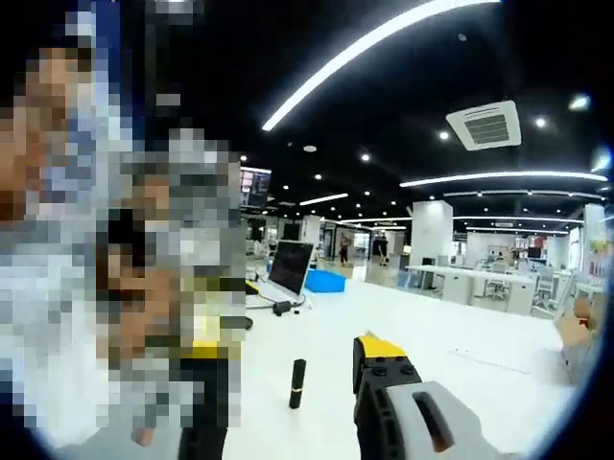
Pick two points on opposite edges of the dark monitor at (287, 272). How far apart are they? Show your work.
True span ≈ 23.8 cm
Edge pixels: (283, 291), (296, 241)
Span in the image = √((296 - 283)² + (291 - 241)²) = 52 px
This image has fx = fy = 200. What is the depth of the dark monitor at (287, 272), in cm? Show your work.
Distance from the camera = focal length · true span / span in the image = 200 · 23.8 / 52 = 91.5 cm
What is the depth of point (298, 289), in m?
0.809
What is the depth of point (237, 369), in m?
0.330
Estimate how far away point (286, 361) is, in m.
0.391
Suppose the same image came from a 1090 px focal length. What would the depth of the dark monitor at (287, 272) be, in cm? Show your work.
Distance from the camera = focal length · true span / span in the image = 1090 · 23.8 / 52 = 498.9 cm
